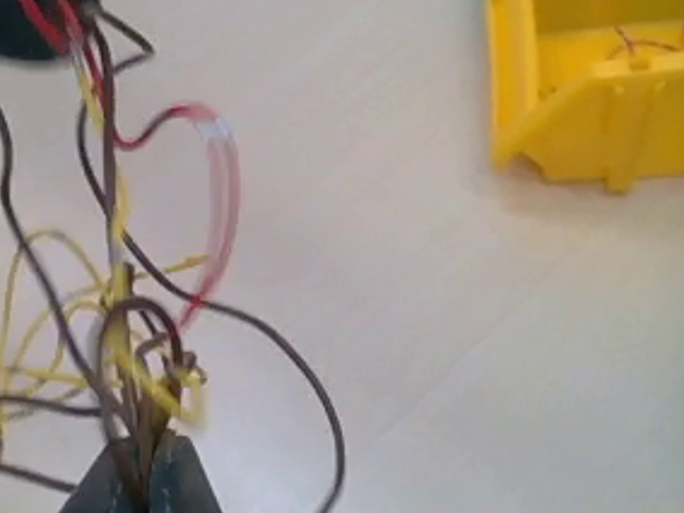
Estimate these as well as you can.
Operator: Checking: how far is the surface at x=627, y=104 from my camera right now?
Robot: 41.2 cm.
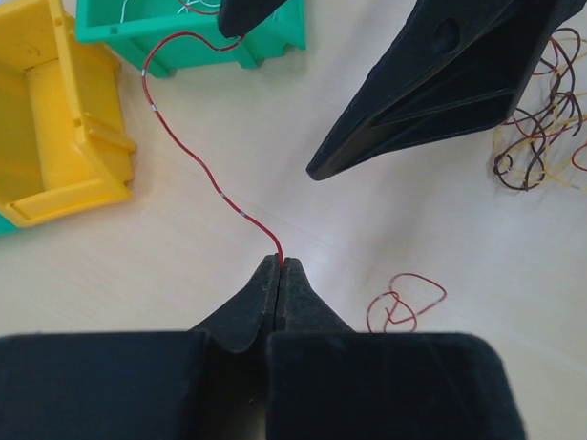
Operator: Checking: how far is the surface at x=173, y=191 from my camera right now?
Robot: 36.2 cm.
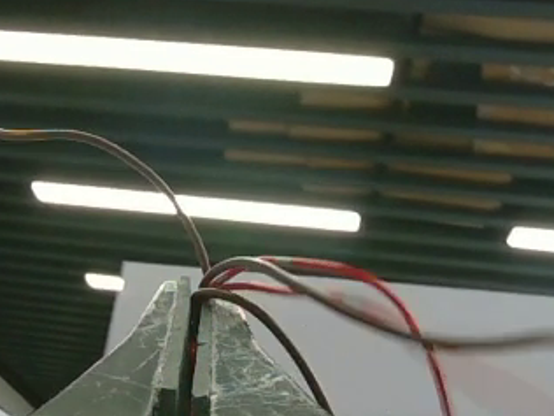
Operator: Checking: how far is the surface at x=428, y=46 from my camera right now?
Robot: 177.2 cm.
